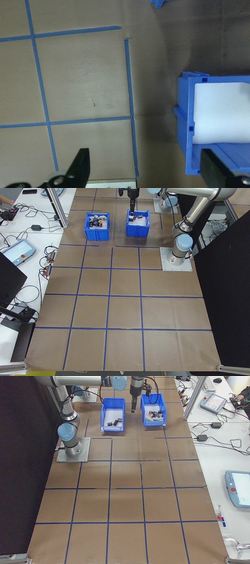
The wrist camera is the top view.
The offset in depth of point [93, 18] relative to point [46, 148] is -82 mm.
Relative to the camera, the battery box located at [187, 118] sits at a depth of 355 mm.
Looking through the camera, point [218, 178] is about 109 mm away.
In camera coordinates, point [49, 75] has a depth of 487 mm.
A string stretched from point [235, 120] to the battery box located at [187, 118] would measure 190 mm.
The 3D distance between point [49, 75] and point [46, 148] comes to 219 mm.
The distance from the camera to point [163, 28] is 449 mm.
